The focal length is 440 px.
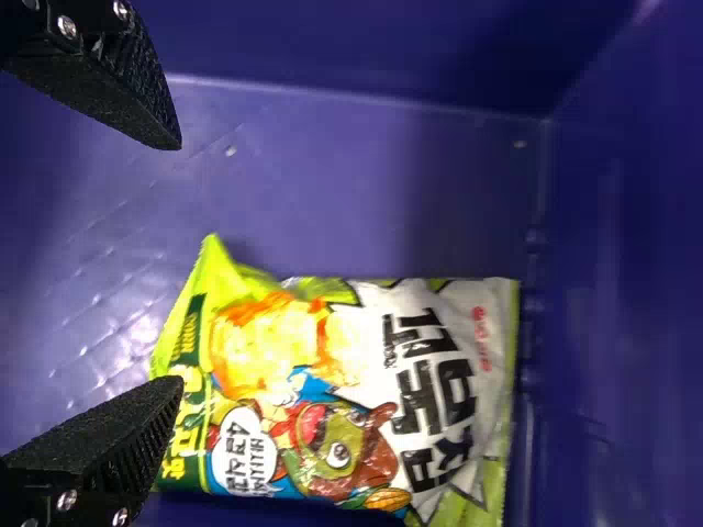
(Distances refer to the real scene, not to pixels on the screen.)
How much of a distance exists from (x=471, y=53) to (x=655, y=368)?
0.730 feet

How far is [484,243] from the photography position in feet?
1.070

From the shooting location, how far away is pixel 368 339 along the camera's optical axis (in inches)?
10.26

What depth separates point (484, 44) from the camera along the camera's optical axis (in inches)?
11.21

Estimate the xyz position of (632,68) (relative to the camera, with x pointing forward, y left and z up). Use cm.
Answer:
(24.6, -15.8, 11.1)

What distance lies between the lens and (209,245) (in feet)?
0.970

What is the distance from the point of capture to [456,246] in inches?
12.82

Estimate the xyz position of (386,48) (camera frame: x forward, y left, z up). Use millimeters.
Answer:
(301, -21, 149)

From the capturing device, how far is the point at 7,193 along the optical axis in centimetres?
32.9

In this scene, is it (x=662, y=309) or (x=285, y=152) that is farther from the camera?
(x=285, y=152)

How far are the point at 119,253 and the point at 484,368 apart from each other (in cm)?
27.5

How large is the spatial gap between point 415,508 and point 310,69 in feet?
1.024

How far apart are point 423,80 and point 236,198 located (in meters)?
0.168

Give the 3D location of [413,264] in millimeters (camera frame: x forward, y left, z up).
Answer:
(323, -42, -2)

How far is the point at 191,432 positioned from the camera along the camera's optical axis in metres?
0.252

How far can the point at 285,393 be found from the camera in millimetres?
254

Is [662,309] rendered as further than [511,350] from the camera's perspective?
No

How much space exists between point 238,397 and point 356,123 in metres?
0.223

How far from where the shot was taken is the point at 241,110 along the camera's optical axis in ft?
1.139

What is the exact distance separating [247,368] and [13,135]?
0.269 meters

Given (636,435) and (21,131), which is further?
(21,131)
